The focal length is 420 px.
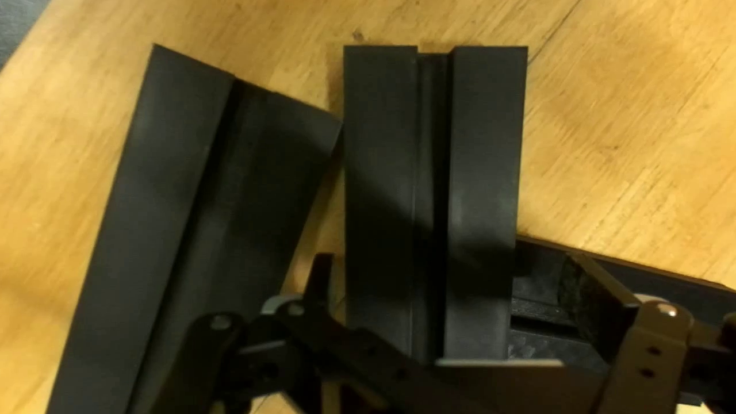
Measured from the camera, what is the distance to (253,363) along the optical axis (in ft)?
0.363

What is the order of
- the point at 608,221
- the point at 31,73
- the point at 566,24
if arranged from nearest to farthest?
the point at 31,73, the point at 566,24, the point at 608,221

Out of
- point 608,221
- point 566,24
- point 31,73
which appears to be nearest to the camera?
point 31,73

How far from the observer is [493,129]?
145mm

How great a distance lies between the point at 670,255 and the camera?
21.0 centimetres

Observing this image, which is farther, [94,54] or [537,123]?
[537,123]

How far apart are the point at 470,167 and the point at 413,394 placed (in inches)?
3.53

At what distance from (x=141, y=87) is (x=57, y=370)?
0.113m

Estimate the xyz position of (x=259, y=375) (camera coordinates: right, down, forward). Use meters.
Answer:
(-0.029, 0.044, 0.113)

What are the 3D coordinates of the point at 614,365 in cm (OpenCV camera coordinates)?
(5.1, 3.2, 8.7)

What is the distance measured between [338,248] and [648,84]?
0.501ft

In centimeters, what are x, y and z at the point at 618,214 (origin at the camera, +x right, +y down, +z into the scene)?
(11.6, 0.2, 19.7)

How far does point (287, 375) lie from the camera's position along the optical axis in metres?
0.116

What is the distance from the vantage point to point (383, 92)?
141 millimetres

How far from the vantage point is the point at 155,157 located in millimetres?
135

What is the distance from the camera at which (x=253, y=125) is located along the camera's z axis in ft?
0.467

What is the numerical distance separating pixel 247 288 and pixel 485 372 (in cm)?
9.4

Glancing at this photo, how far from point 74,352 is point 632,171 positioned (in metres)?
0.236

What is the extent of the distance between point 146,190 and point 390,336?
9.8 centimetres

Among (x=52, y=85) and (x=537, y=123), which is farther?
(x=537, y=123)

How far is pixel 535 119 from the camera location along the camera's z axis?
177 mm

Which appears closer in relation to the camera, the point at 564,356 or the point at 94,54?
the point at 94,54

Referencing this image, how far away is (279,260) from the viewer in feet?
0.509
